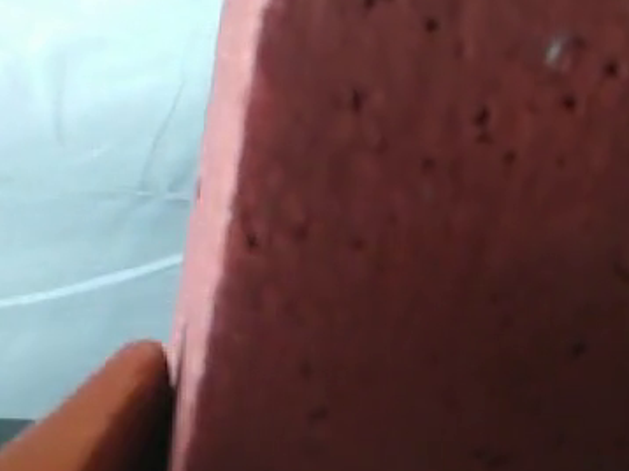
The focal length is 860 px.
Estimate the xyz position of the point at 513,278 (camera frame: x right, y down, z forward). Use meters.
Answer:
(0.018, 0.004, 0.078)

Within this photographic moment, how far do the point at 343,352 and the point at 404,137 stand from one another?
2.0 centimetres

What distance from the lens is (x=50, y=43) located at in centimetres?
29.2

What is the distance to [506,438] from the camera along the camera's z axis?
0.269 ft

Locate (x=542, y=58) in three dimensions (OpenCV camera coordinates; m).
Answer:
(0.020, -0.015, 0.073)

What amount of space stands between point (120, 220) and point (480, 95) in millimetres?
310

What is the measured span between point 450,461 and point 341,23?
0.137 ft

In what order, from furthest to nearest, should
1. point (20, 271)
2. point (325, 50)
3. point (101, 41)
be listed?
1. point (20, 271)
2. point (101, 41)
3. point (325, 50)

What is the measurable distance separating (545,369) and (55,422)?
52 mm

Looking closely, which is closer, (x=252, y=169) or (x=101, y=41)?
(x=252, y=169)

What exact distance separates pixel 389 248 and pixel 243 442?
0.073ft

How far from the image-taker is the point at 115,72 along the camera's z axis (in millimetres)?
308

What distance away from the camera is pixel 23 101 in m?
0.31

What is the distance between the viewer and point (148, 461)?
0.357ft

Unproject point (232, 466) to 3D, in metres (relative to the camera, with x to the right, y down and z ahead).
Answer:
(-0.007, 0.021, 0.082)

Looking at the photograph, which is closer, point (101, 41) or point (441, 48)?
point (441, 48)

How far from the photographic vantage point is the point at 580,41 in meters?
0.07

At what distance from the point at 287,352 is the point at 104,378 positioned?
35 millimetres

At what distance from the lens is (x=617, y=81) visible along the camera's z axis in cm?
7.4

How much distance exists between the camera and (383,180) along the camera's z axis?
0.07 meters

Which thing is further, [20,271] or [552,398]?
[20,271]

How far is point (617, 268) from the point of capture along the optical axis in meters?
0.08

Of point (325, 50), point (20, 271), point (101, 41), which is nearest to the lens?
point (325, 50)
